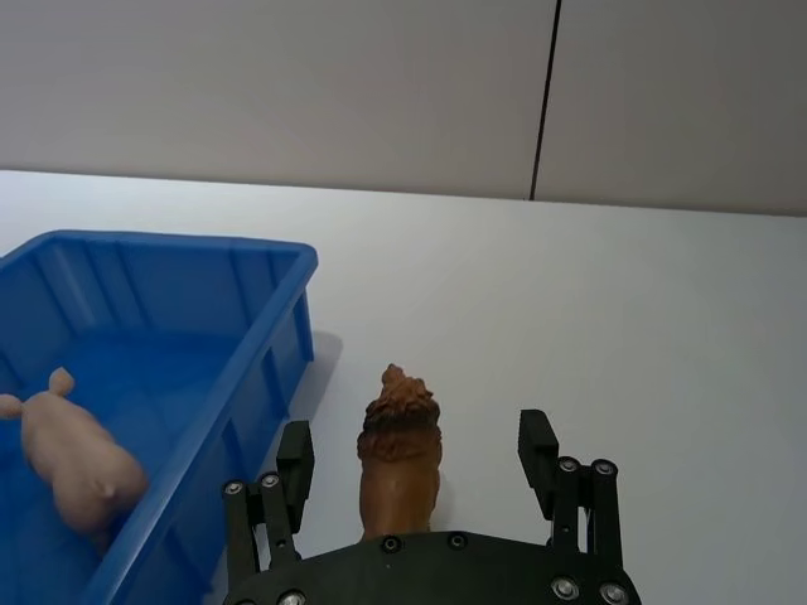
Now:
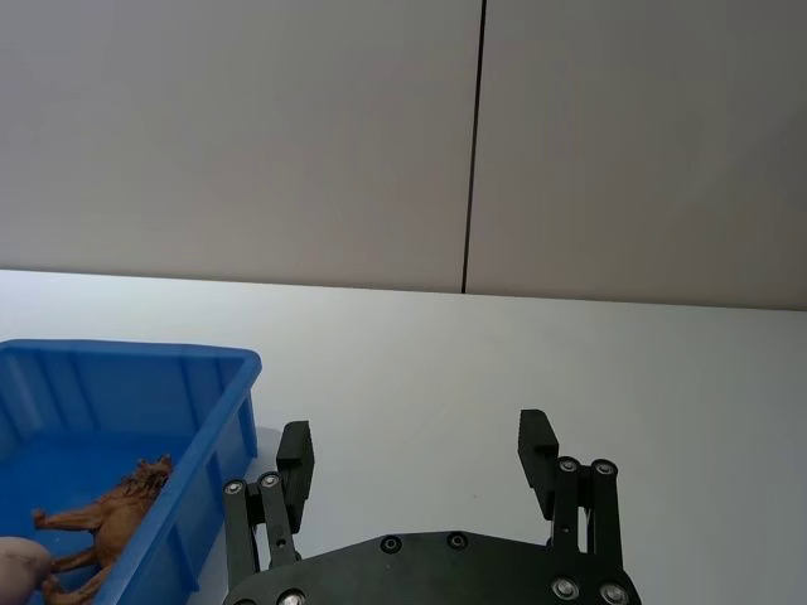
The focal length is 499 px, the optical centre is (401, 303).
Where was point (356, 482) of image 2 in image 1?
hidden
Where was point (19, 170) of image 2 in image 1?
[60, 63]
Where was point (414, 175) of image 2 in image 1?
[484, 61]
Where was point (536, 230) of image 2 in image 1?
[622, 126]
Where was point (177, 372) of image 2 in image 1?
[227, 266]
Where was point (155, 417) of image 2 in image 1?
[207, 316]
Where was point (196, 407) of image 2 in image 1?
[248, 306]
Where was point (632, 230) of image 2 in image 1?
[740, 125]
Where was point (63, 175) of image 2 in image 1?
[104, 68]
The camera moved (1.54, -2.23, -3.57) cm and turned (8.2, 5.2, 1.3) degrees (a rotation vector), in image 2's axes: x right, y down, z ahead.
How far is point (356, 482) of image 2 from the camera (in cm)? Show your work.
Same point in image 1: hidden, so can't triangulate
Depth by eye ~ 32.3 cm
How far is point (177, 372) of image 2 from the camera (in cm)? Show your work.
Same point in image 1: (227, 266)
Lens distortion: small
Corrected for the turn = (227, 266) rotated by (-8.2, -5.2, -1.3) degrees = (174, 342)
Parallax in y = 342 - 372 = -30 px
Pixels from centre = 342 - 303 = 39 px
Depth = (focal length * move down - pixels from centre * move ahead) / parallax = (499 * (-2.23) - 39 * (-3.57)) / (-30) = (-1112.77 - (-139.23)) / (-30) = -973.54 / (-30) = 32.5 cm
